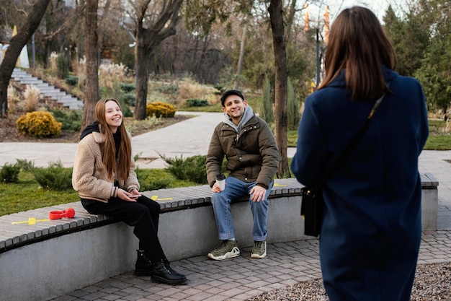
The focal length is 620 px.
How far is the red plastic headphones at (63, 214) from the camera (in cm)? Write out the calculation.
Endpoints: (48, 214), (75, 212)
Real size ≈ 20.0 cm
Size in the image = √((75 − 48)² + (214 − 212)²) = 27 px
Distance = focal length × real size ÷ size in the image = 620 × 20.0 ÷ 27 = 459.3 cm
